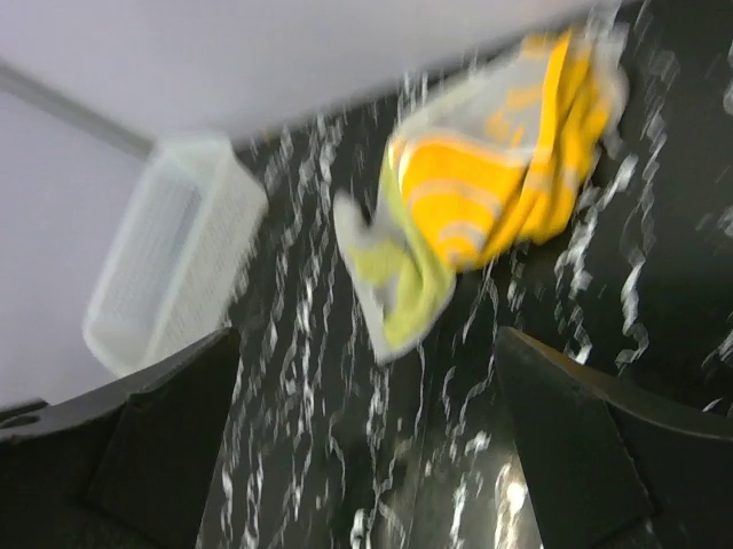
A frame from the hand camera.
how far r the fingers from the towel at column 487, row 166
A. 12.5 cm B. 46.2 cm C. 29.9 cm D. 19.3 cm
C
